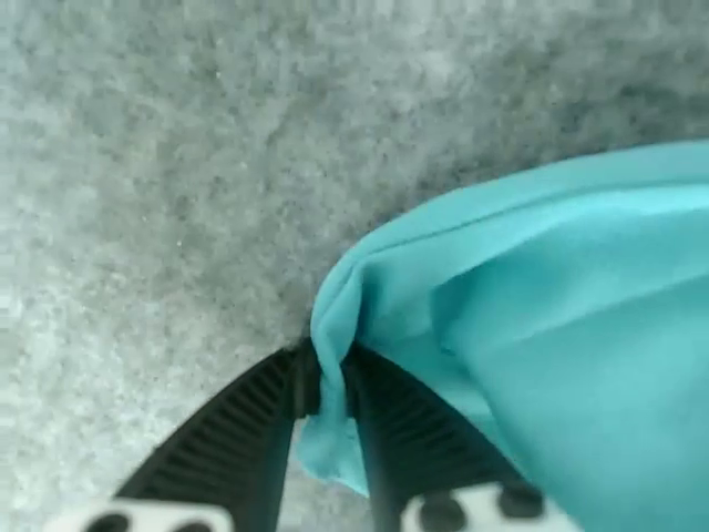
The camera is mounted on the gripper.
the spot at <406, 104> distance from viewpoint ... 10.1 cm
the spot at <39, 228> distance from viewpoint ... 11.2 cm
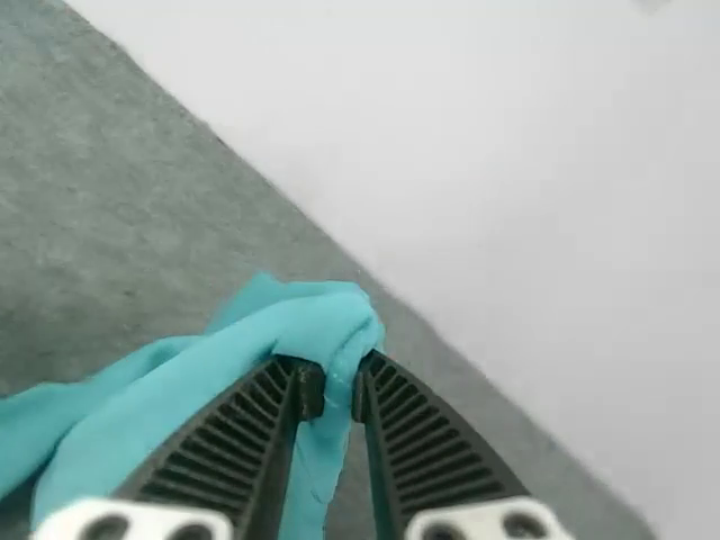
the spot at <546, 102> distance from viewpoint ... 41.6 cm
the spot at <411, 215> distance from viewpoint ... 50.5 cm
